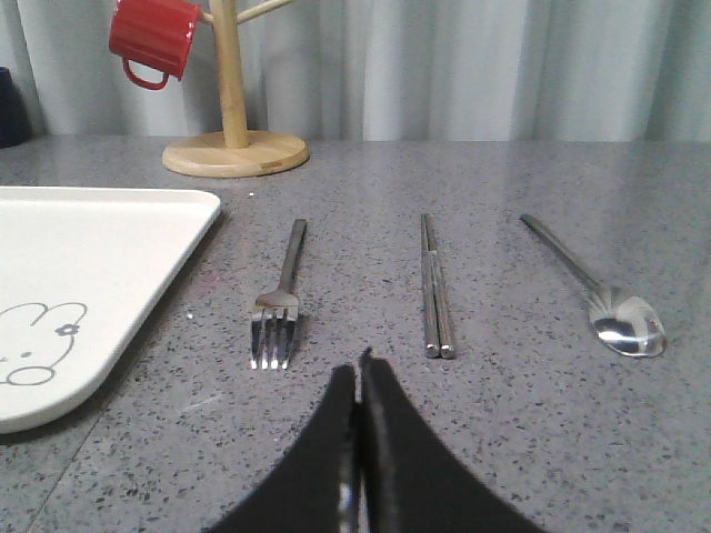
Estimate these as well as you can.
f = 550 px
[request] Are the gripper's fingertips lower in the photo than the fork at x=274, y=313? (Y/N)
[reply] Y.
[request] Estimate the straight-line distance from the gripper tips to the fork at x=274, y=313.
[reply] The fork at x=274, y=313 is 6.8 inches away.
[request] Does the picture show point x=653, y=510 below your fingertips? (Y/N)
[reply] Y.
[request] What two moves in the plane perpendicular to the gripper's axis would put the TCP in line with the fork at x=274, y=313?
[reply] Go 1.7 inches to the left and 2.3 inches down.
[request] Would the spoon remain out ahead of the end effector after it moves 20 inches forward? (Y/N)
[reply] N
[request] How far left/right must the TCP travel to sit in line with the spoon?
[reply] Close to 5.5 inches to the right.
